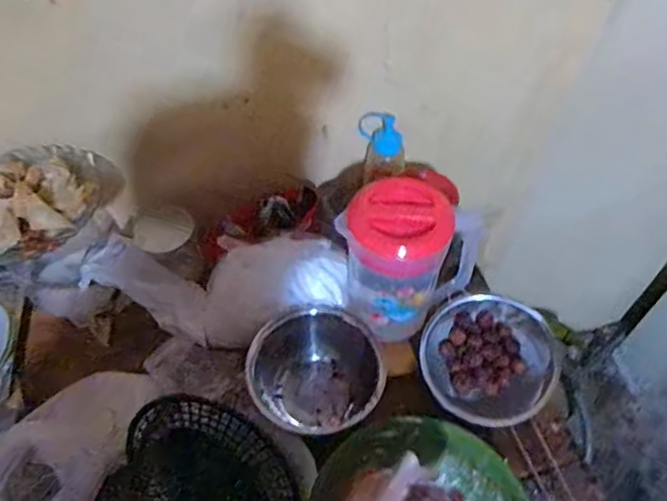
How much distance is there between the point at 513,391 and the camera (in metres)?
0.721

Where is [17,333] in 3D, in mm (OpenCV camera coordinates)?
(-451, 119, 801)

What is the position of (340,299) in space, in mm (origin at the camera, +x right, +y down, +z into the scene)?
(10, 66, 759)

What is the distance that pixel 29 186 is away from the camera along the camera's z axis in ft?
2.250

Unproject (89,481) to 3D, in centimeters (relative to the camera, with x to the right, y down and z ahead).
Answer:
(-30.6, 28.9, 70.2)

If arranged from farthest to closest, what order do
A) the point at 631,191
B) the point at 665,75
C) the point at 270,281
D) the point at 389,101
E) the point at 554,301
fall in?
the point at 554,301
the point at 631,191
the point at 665,75
the point at 389,101
the point at 270,281

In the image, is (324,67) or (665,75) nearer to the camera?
(324,67)

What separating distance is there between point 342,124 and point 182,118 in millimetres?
238

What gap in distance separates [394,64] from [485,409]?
19.18 inches

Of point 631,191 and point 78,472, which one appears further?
point 631,191

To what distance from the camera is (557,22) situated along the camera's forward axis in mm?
769

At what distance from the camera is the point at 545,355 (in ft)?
2.411

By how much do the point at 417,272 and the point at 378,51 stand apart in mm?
321

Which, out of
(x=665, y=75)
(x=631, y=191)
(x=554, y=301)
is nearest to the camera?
(x=665, y=75)

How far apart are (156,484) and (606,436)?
54.36 inches

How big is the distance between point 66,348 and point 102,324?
0.058m

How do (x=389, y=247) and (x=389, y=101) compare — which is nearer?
(x=389, y=247)

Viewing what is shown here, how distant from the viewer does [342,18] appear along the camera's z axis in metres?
0.731

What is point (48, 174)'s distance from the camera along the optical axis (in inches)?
28.15

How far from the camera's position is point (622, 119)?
159.4 cm

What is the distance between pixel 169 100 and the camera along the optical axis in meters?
0.743

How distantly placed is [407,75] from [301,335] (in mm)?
401

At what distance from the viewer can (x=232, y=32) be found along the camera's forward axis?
0.704 meters
